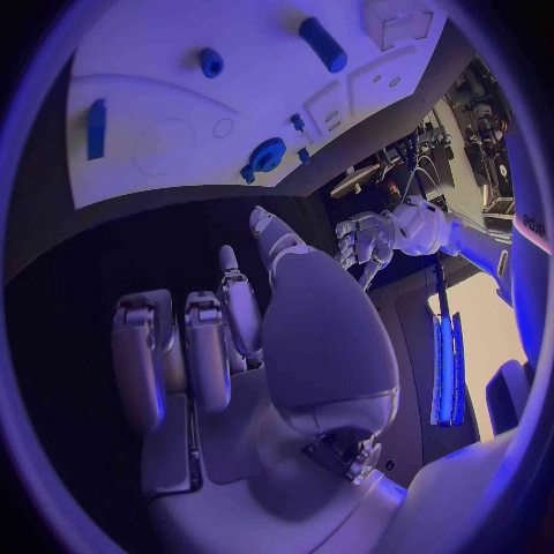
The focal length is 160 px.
A string stretched from the spot at pixel (336, 156) to the spot at pixel (360, 176) would measure 133.9 cm.
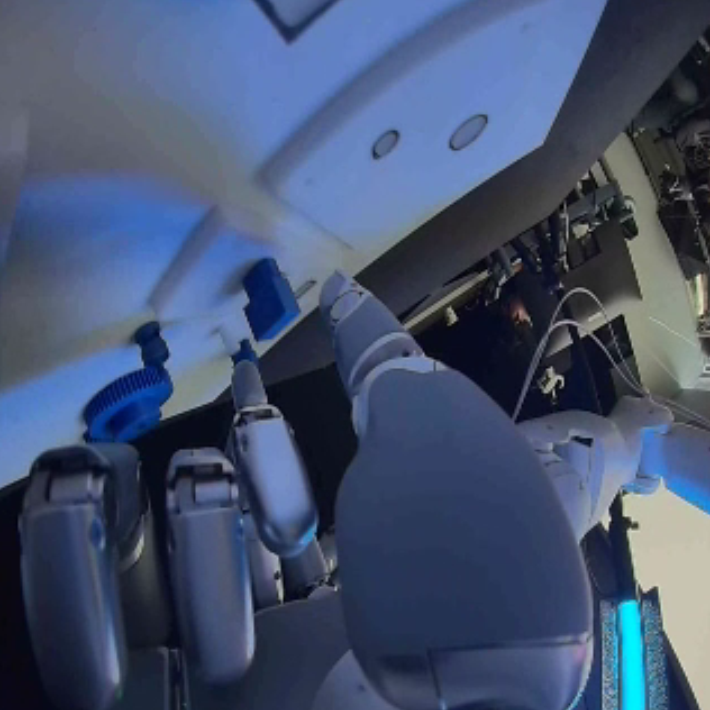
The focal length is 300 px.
A string stretched from the small blue block located at (270, 295) to the spot at pixel (106, 183) would measure 7.7 cm.
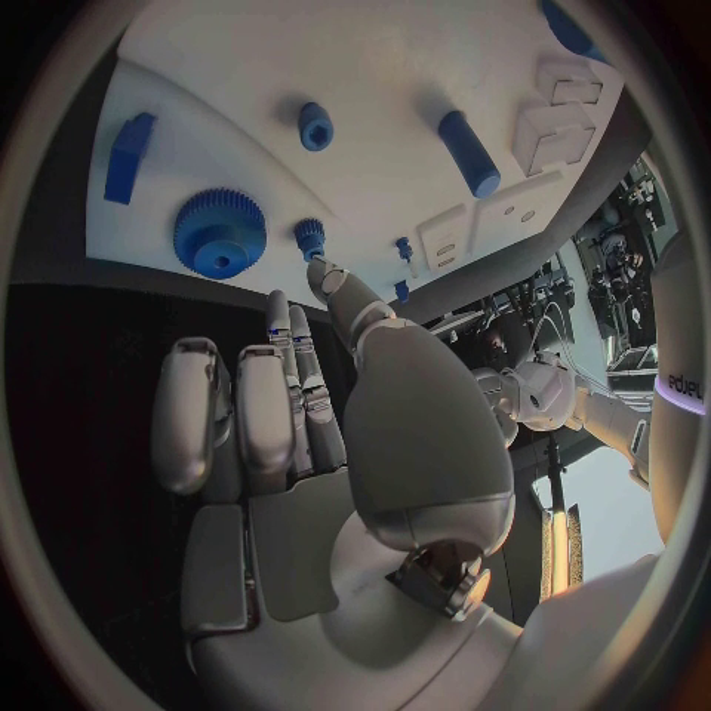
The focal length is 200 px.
A string stretched from the large blue gear located at (218, 233) to the spot at pixel (498, 165) would measure 21.4 cm.
